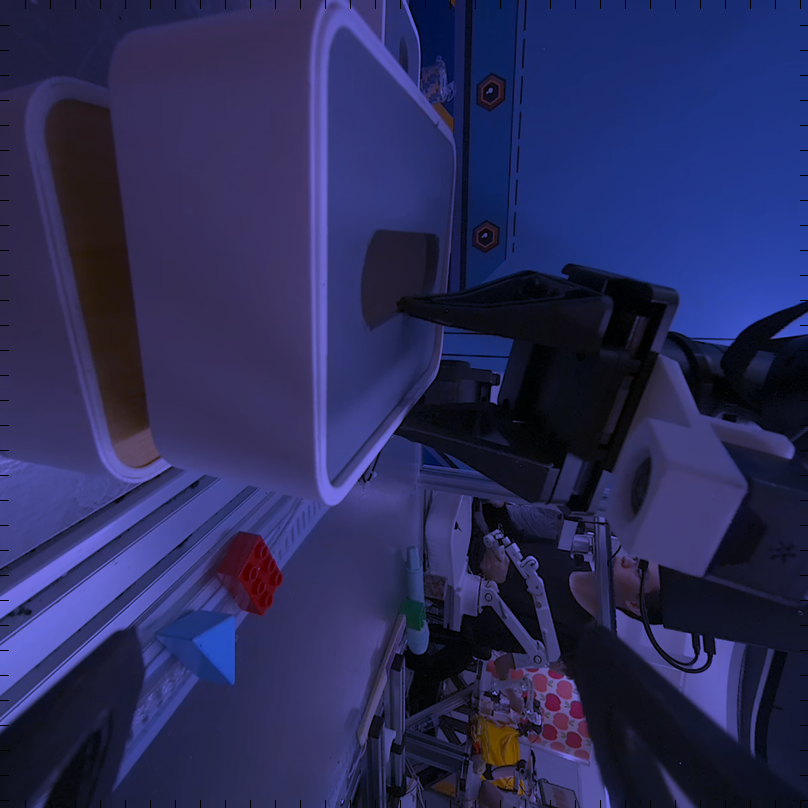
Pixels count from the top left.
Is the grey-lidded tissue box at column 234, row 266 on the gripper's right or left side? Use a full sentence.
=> Measured against the claw, the grey-lidded tissue box at column 234, row 266 lies left.
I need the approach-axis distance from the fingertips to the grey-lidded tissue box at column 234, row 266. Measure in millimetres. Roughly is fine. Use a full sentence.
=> The along-axis distance from the fingertips to the grey-lidded tissue box at column 234, row 266 works out to 53 millimeters.
